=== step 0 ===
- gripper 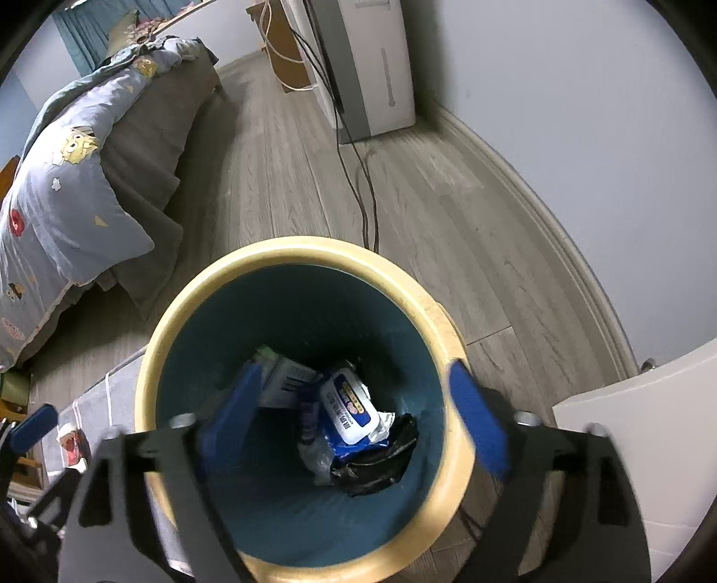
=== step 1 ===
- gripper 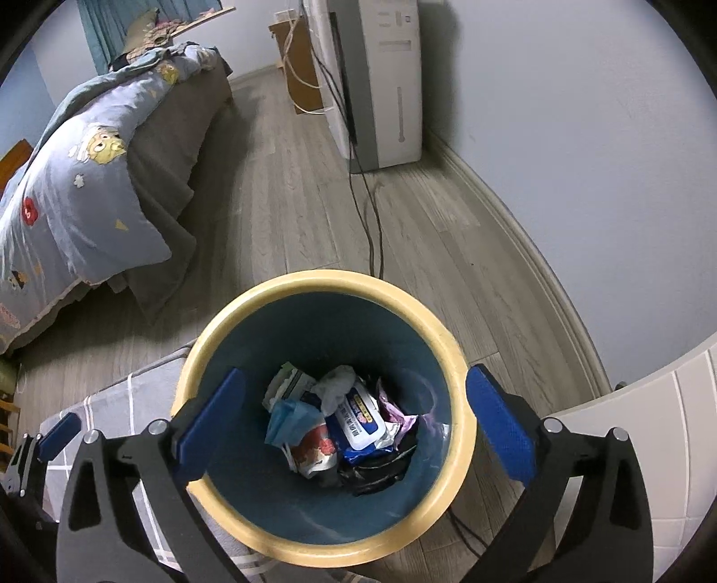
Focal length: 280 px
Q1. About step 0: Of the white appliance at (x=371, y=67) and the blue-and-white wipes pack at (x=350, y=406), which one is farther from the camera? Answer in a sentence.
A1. The white appliance, it's more distant.

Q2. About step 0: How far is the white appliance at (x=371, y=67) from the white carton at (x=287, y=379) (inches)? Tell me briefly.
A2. Estimated: 27.0 inches.

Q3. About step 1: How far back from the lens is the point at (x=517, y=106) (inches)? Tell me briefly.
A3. About 13.8 inches.

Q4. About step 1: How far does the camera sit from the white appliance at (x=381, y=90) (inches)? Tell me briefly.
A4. Roughly 21.9 inches.

